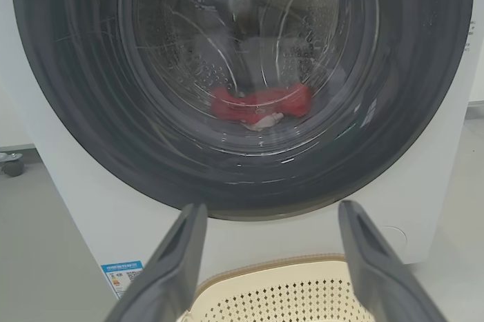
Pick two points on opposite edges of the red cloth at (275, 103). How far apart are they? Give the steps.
Physical size ≈ 14.9 cm
Edge pixels: (211, 106), (311, 102)
Apparent size = √((311 - 211)² + (106 - 102)²) = 100 px
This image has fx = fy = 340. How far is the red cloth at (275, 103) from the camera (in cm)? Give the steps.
Depth = focal length · physical size / apparent size = 340 · 14.9 / 100 = 50.7 cm
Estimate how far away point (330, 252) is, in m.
0.549
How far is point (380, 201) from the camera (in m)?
0.508
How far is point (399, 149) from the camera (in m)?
0.414
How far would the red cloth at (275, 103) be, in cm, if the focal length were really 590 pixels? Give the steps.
Depth = focal length · physical size / apparent size = 590 · 14.9 / 100 = 87.9 cm
